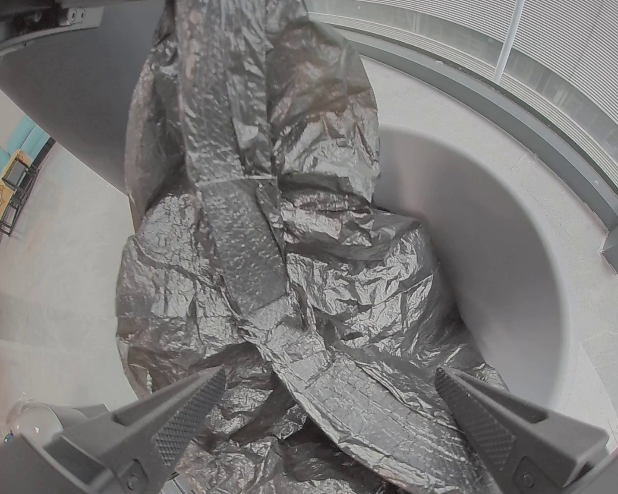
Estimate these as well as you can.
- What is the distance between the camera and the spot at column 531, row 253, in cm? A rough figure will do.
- approximately 8 centimetres
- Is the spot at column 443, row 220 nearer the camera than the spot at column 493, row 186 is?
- no
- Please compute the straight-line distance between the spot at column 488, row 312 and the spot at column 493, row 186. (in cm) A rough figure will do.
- approximately 8 centimetres
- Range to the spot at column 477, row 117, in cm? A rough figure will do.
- approximately 41 centimetres
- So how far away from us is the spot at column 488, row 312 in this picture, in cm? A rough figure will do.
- approximately 12 centimetres
